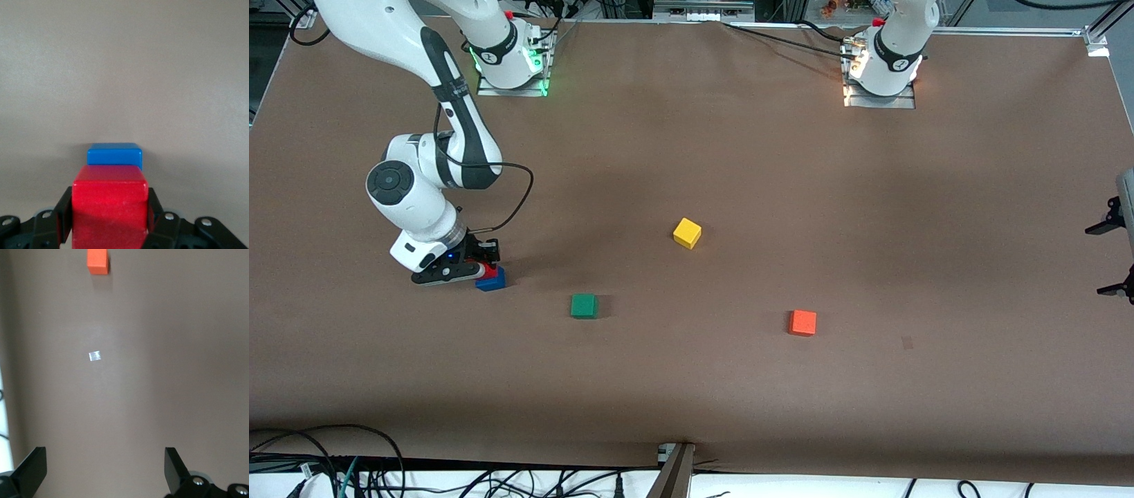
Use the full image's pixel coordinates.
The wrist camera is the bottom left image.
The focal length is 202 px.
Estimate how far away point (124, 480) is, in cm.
59.3
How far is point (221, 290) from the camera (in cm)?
54.5
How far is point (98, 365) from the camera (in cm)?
57.0
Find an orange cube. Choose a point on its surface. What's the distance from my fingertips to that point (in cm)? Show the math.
Where the fingertips would meet: at (106, 451), depth ≈ 16.4 cm
Orange cube: at (97, 261), depth ≈ 50.3 cm
Forward = object depth - fingertip depth = 50.3 - 16.4 = 33.9 cm
Right of the fingertips ≈ -4.3 cm
Down from the fingertips ≈ -35.0 cm
Straight-line distance = sqrt(forward^2 + right^2 + down^2) = sqrt(33.9^2 + (-4.3)^2 + (-35.0)^2) = 48.9 cm
